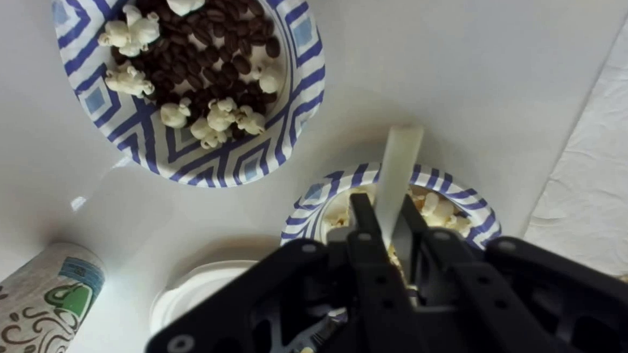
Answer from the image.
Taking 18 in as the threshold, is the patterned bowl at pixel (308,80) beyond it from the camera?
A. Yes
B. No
B
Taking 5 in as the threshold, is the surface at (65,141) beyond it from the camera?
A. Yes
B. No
A
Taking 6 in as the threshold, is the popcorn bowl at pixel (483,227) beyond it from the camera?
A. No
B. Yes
B
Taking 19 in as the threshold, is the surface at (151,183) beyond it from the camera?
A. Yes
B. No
B
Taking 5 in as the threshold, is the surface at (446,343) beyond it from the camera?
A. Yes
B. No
B
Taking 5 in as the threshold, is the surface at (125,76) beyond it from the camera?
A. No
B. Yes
B
